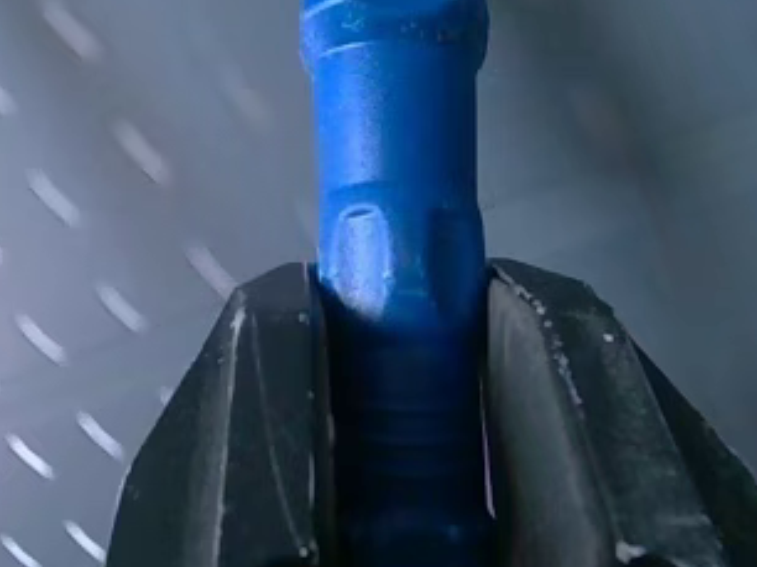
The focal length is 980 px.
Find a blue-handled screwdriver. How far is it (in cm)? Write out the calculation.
Position in the image: (394, 112)
Edges: (320, 282), (486, 278)
Size in pixels = √((486 − 320)² + (282 − 278)²) = 166 px
True size ≈ 1.6 cm
Depth = focal length × true size ÷ size in pixels = 980 × 1.6 ÷ 166 = 9.4 cm
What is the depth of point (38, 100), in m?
0.184
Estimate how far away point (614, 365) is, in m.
0.076
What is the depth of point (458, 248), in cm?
9.3
